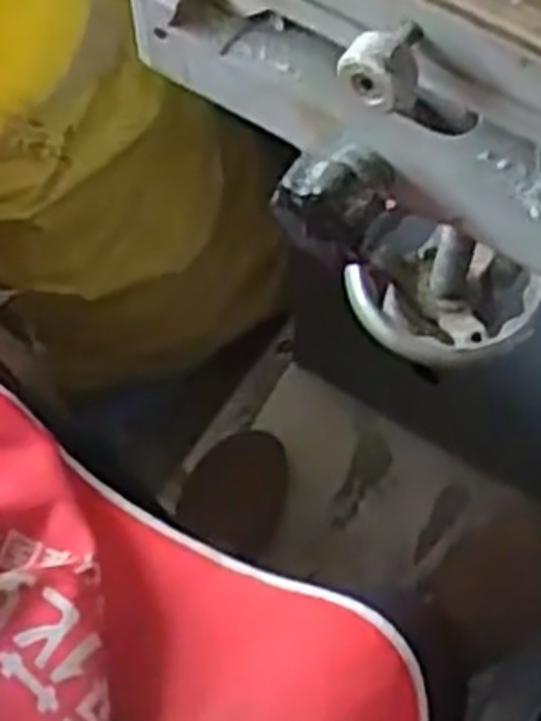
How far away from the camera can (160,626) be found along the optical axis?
550 mm

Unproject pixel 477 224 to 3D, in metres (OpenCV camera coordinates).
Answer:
(0.067, -0.043, 0.351)

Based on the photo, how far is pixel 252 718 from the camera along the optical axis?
0.50 metres

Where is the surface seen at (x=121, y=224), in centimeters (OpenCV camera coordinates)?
(-12.4, -11.2, 91.5)

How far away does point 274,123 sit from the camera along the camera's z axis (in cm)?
37.1

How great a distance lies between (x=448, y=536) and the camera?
3.337 ft

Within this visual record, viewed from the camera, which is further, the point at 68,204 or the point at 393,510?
the point at 393,510

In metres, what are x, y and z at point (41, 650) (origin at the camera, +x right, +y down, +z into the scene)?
(-0.109, 0.138, 0.515)

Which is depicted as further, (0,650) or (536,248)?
(0,650)

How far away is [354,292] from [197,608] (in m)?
0.19

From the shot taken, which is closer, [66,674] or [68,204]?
[66,674]

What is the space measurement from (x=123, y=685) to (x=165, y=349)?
0.57 m

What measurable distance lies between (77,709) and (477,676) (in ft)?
1.86

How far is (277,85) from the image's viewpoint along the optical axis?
362mm

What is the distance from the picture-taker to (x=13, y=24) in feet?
2.21

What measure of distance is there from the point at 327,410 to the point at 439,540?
164mm

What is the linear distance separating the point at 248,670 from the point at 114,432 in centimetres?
63.4

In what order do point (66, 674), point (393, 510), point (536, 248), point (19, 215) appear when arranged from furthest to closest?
point (393, 510)
point (19, 215)
point (66, 674)
point (536, 248)

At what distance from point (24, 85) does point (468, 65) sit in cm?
44.2

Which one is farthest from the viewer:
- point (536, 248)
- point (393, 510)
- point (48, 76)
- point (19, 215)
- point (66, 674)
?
point (393, 510)

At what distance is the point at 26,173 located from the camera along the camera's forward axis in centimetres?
80.7

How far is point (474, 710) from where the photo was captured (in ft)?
3.19

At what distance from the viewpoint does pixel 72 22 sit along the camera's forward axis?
694 millimetres
